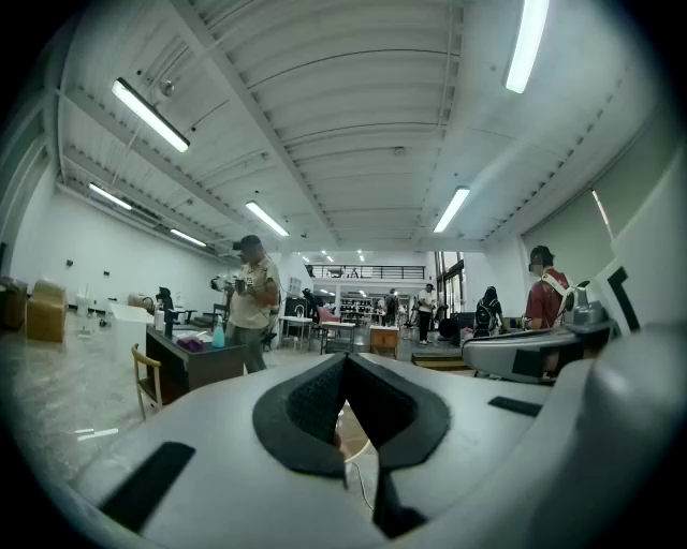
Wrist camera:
Is it more than 3 metres from the camera to the spot at (268, 142)? Yes or no? Answer: No.
Find a person. Give the pixel, then the depth in metres. It may not be in the frame, in which case answer none. Answer: (254, 306), 1.29 metres
How far is the spot at (249, 299) from the spot at (237, 205)? Answer: 2.43 metres.
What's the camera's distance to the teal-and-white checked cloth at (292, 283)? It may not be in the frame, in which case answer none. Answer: none
